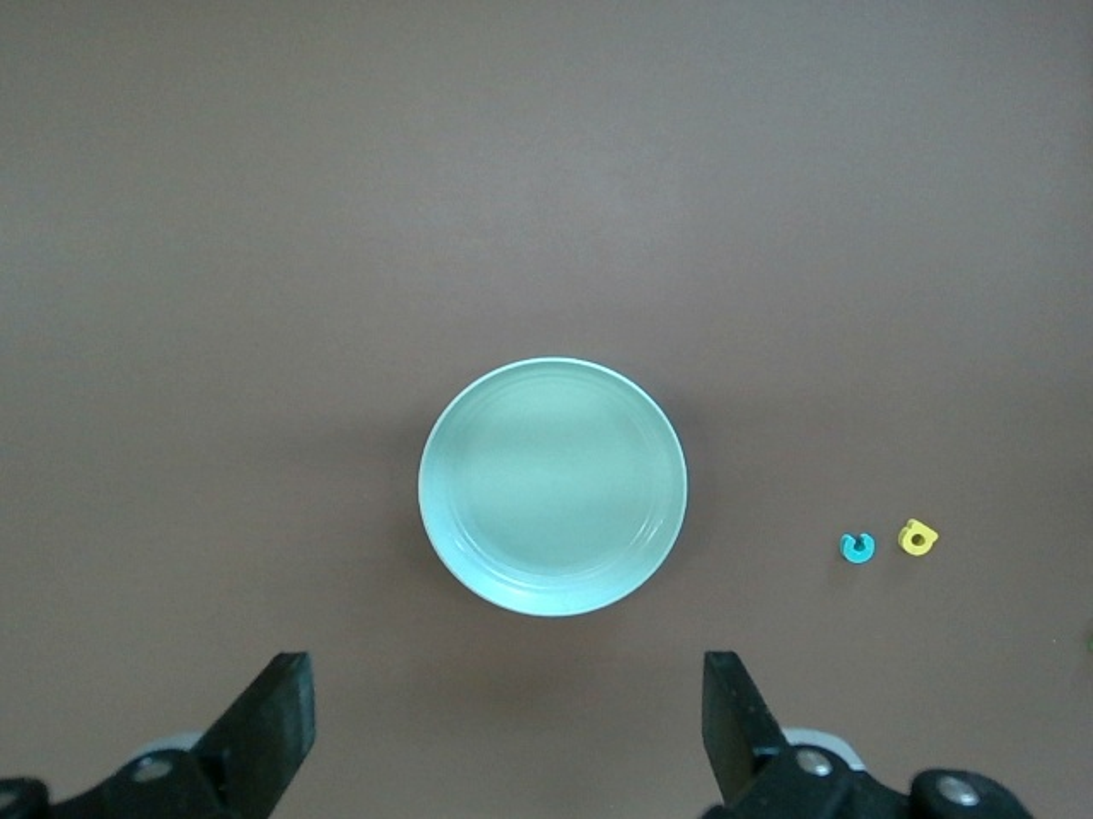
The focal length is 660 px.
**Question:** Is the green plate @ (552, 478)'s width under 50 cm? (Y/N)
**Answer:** Y

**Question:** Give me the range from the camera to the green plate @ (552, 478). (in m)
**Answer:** It's roughly 0.510 m from the lens.

